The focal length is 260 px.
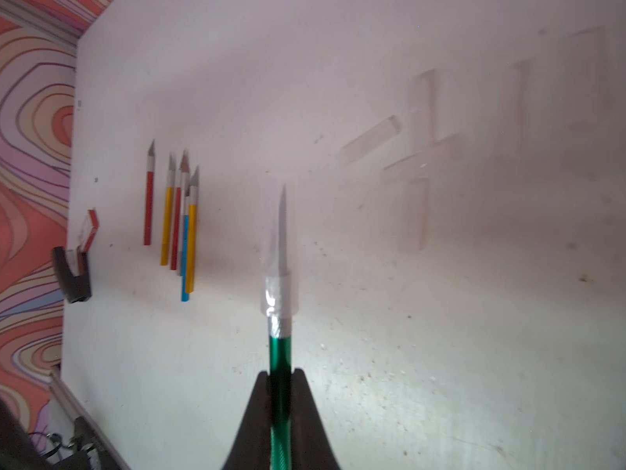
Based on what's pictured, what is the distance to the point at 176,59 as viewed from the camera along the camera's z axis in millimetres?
329

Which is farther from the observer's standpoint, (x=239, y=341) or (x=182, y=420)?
(x=182, y=420)

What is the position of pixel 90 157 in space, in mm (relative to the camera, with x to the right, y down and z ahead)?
(-439, -142, 470)

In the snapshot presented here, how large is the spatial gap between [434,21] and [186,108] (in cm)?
27.5

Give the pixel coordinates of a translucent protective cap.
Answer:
(278,243)

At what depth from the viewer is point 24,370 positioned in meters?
0.511

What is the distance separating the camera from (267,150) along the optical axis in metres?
0.246

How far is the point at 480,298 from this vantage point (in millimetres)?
163

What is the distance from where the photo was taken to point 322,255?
0.213 metres

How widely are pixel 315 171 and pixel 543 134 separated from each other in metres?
0.137

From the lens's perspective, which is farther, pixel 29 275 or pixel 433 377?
pixel 29 275

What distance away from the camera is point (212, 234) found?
0.926 feet

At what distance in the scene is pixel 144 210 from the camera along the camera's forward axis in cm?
35.7

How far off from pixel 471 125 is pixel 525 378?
133 mm

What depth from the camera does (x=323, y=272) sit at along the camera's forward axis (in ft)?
0.697

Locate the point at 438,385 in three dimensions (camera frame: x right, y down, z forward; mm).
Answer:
(76, 86, 171)

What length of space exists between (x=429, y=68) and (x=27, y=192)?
2.527 ft

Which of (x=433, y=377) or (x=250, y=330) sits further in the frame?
(x=250, y=330)
